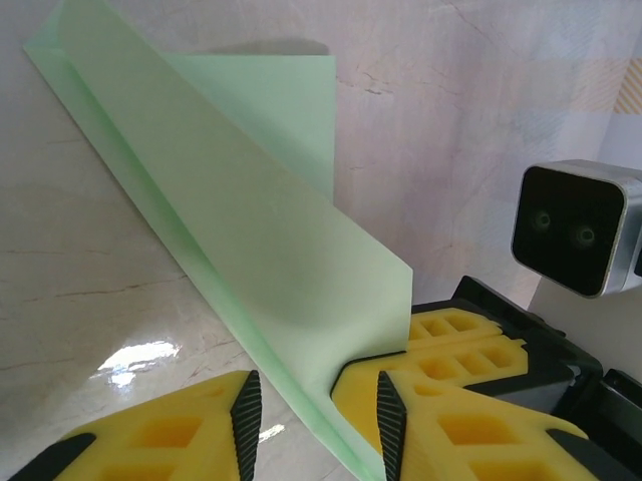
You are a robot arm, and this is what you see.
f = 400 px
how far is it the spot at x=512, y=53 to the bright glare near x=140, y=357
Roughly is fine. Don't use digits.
twenty-five centimetres
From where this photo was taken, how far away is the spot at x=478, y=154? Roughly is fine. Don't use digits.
twenty-three centimetres
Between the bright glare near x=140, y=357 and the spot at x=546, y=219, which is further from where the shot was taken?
the spot at x=546, y=219
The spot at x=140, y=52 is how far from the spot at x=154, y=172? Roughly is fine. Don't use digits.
two centimetres
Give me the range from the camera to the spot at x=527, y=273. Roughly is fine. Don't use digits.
forty-three centimetres
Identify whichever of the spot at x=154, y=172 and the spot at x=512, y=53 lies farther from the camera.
the spot at x=512, y=53
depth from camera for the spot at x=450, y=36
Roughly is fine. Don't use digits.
seventeen centimetres
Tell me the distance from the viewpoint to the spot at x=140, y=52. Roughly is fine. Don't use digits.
eight centimetres
